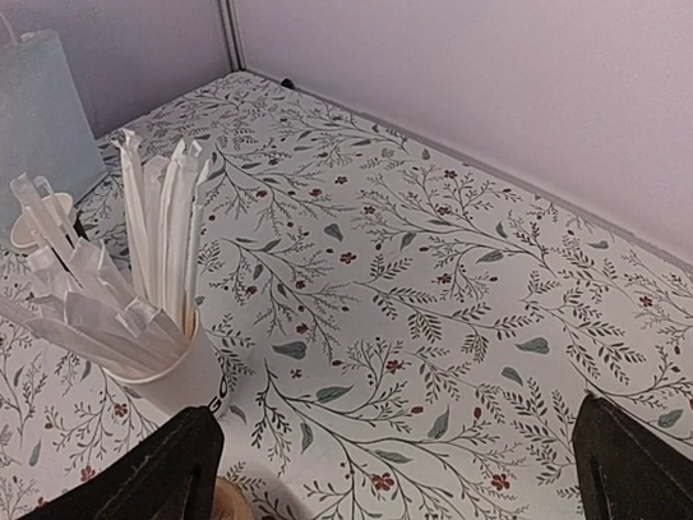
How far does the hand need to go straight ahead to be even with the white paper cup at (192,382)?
13.4 centimetres

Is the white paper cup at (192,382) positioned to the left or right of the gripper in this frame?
Left

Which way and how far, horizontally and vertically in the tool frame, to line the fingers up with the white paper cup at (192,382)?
Left 14.2 centimetres, down 14.2 centimetres

